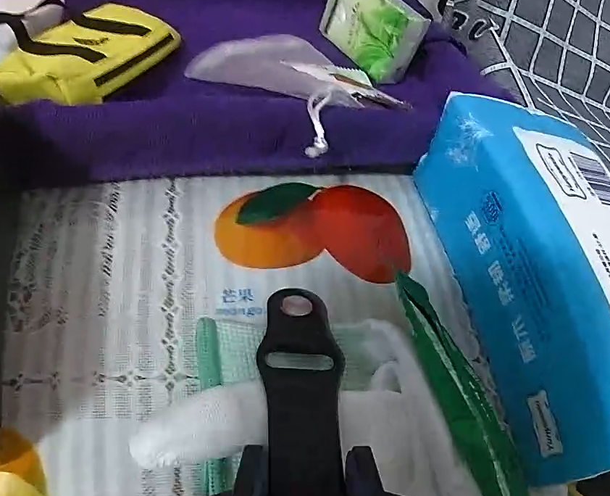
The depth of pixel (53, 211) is 0.166 m.
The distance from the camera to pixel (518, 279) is 0.146 m.
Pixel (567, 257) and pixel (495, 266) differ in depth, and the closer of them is pixel (567, 257).
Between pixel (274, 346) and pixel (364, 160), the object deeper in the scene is pixel (364, 160).
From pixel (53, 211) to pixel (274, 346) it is 0.111 m.
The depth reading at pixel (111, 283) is 0.153 m.
